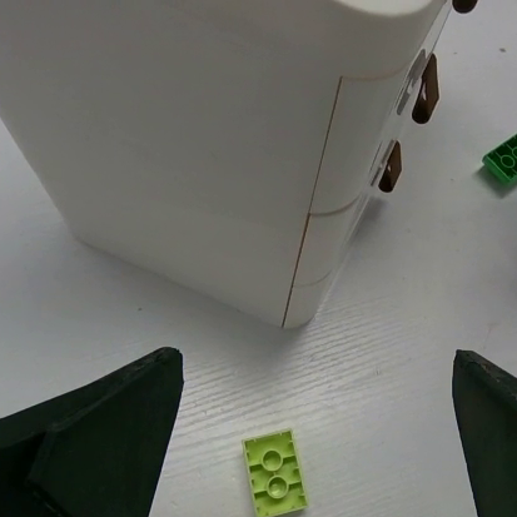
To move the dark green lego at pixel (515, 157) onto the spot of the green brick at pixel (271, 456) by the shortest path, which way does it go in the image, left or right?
left
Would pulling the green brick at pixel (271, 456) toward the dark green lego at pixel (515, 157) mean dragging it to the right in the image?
yes
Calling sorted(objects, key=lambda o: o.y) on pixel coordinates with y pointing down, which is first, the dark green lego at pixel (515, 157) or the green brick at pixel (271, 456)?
the dark green lego
